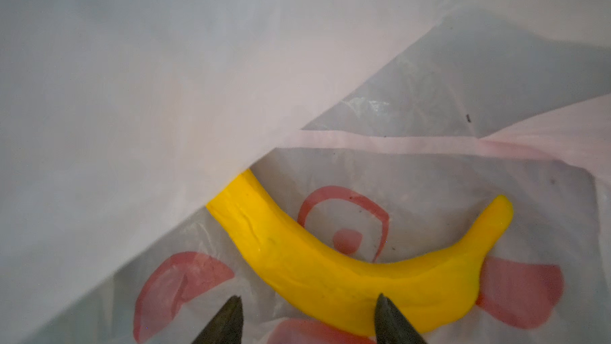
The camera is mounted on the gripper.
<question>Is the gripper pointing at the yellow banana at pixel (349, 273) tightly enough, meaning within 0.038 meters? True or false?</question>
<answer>True.</answer>
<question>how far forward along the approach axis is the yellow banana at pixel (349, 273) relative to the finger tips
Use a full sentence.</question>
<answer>The approach depth from the fingertips to the yellow banana at pixel (349, 273) is about 1.5 centimeters.</answer>
